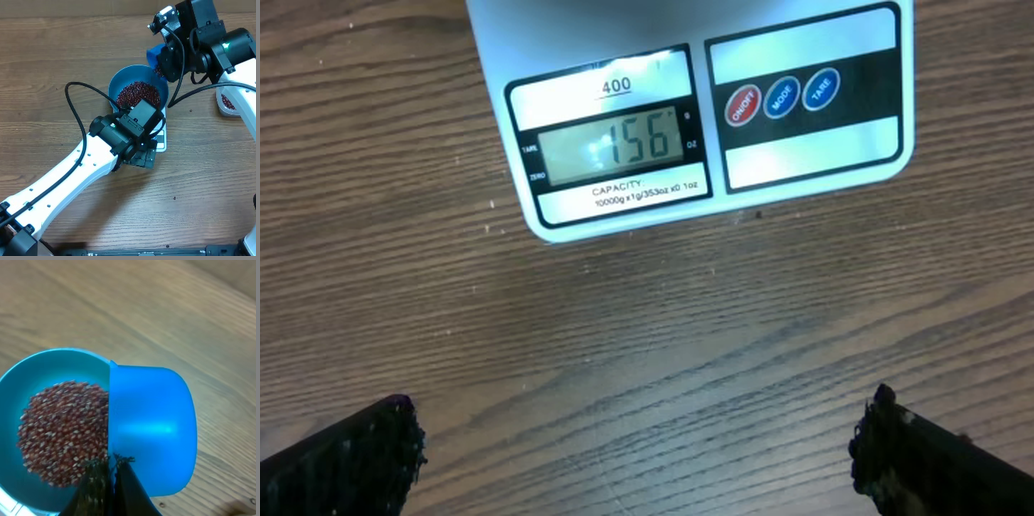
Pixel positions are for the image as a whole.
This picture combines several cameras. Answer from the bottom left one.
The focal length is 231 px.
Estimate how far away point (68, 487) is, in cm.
26.5
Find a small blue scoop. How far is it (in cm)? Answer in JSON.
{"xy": [150, 430], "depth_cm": 10.5}
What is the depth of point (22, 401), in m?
0.286
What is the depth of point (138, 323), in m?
0.369
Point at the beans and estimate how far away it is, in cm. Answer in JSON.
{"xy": [61, 430], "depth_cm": 27.7}
